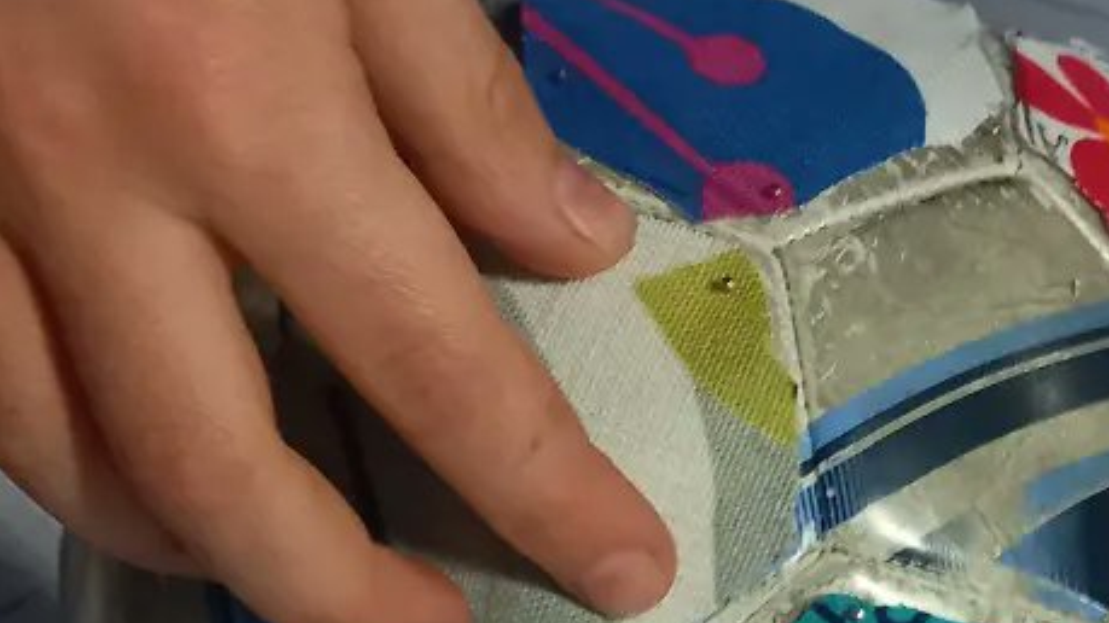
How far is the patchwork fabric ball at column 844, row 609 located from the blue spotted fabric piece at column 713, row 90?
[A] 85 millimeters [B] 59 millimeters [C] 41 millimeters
[A]
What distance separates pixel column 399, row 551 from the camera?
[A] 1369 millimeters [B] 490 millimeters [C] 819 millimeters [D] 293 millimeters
[B]
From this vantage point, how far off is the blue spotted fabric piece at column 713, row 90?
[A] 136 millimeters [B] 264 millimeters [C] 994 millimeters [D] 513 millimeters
[D]
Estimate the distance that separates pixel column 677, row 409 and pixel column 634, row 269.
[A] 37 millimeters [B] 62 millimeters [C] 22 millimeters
[C]
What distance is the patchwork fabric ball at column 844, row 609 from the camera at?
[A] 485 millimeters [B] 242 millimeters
[A]
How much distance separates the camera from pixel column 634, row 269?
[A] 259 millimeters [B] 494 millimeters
[B]
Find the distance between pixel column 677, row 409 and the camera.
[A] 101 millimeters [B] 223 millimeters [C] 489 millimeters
[C]
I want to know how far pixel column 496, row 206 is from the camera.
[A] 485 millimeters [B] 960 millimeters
[A]
